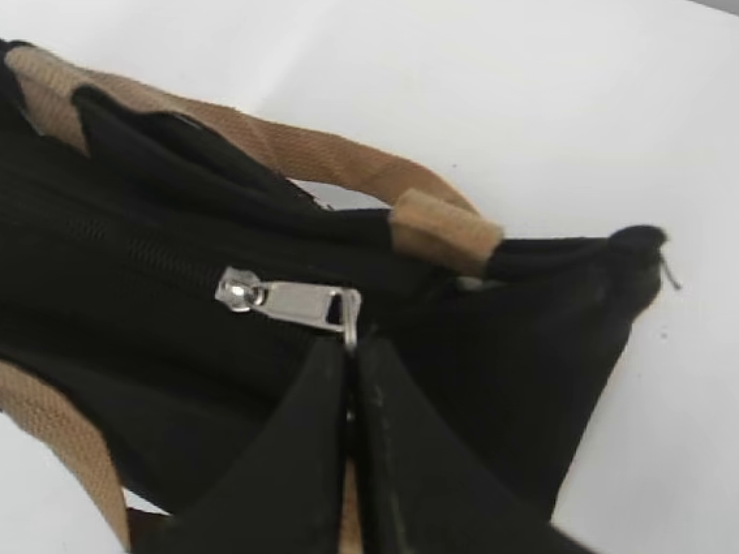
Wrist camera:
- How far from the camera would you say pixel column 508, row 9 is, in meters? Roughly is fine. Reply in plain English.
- In camera coordinates, pixel column 508, row 9 has a depth of 0.36 meters.
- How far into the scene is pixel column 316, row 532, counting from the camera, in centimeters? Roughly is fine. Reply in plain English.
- From where the picture was taken, pixel column 316, row 532 is about 6 centimeters away.
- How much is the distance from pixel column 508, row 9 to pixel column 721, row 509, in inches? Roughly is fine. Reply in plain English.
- From pixel column 508, row 9 to pixel column 721, row 509 it is 11 inches.
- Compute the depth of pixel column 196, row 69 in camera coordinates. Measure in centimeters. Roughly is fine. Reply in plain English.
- The z-distance from the camera to pixel column 196, row 69 is 39 centimeters.
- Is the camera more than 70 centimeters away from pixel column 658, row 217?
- No
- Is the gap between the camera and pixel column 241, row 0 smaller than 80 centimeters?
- Yes
